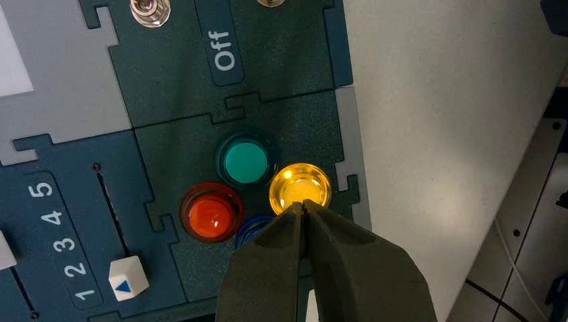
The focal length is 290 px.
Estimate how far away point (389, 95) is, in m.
0.235
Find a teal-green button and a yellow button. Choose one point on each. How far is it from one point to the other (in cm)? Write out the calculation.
Teal-green button: pixel (245, 157), depth ~ 13.9 cm
Yellow button: pixel (301, 182), depth ~ 14.5 cm
Difference in the image plane ~ 3.0 cm
Depth difference = 14.5 - 13.9 = 0.6 cm
Total distance = sqrt(difference in the image plane**2 + depth difference**2) = sqrt(3.0**2 + 0.6**2) = 3.1 cm
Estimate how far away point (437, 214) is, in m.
0.266
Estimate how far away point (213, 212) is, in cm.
14.3
